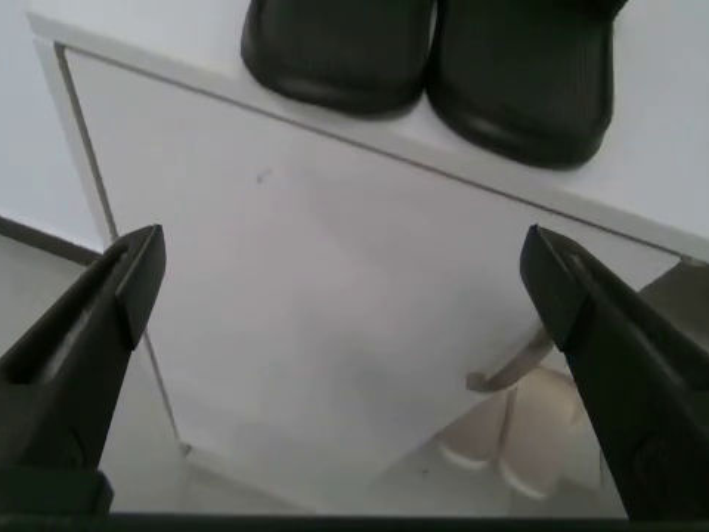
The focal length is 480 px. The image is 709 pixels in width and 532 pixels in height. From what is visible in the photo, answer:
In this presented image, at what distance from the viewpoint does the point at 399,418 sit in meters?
0.480

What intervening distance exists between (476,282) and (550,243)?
161 millimetres

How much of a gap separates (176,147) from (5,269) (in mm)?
1003

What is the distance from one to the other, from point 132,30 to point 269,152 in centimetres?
8.2

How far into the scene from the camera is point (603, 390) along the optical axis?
9.8 centimetres

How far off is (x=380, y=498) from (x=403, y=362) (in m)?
0.533

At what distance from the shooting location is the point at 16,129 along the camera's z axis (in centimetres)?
75.2

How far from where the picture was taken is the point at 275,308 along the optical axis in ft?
1.169

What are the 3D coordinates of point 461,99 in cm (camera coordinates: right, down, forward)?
(4.5, -7.1, 21.1)

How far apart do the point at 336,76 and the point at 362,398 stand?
0.325 m

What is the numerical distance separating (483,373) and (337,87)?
0.785 ft

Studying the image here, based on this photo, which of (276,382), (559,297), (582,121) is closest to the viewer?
(559,297)

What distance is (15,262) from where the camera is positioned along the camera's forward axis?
3.285ft

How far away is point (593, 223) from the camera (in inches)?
9.00

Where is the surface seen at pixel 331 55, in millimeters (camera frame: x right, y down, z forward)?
(-11, -93, 213)

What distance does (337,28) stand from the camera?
0.223 m

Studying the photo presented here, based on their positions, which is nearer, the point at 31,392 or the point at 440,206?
the point at 31,392

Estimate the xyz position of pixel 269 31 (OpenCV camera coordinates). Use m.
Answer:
(-0.038, -0.104, 0.213)

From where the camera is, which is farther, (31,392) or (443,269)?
(443,269)

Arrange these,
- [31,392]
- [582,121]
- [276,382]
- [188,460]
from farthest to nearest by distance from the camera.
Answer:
[188,460] > [276,382] > [582,121] > [31,392]

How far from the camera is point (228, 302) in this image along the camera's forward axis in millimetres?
366

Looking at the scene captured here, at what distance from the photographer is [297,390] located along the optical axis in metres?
0.482

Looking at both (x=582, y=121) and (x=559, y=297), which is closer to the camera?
(x=559, y=297)
